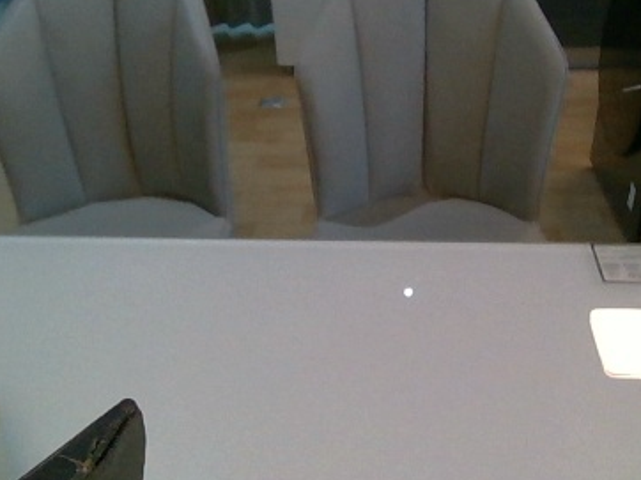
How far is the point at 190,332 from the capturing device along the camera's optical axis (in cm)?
68.6

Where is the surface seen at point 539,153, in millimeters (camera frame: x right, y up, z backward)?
(376, 149, -1193)

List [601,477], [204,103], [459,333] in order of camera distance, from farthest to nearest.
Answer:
[204,103], [459,333], [601,477]

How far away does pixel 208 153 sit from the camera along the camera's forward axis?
131.8 cm

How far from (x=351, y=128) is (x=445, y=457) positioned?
0.830 metres

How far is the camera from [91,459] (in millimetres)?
86

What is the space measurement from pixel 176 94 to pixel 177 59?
6.4 centimetres

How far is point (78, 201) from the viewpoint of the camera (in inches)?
56.93

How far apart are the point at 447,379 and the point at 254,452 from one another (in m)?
0.178

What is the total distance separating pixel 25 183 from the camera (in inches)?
54.07

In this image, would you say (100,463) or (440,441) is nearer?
(100,463)

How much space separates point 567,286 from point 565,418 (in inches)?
7.62

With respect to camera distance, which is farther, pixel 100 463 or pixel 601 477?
pixel 601 477

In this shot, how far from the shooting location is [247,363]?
2.106 ft

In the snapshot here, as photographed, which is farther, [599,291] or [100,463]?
[599,291]

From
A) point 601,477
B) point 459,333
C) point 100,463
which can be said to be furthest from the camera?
point 459,333

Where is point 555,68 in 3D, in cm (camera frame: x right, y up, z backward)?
(37.7, 27.6, -111.8)

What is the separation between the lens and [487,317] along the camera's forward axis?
0.675 meters

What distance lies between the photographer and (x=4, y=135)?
1.320 meters

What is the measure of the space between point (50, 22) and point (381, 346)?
957mm

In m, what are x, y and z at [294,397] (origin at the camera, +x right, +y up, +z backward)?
(-0.021, -0.134, -0.597)

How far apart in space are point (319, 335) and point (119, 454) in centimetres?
58.3

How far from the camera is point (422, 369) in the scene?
2.030ft
